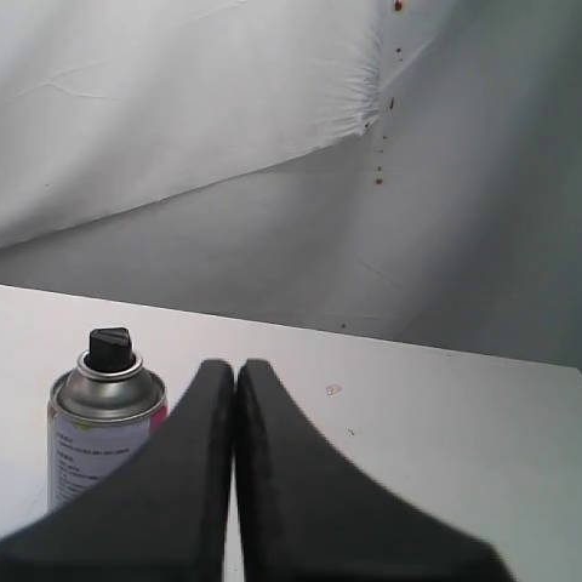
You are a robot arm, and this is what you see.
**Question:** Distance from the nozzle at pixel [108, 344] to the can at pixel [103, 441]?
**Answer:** approx 4.5cm

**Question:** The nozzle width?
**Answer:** It's about 2.1cm across.

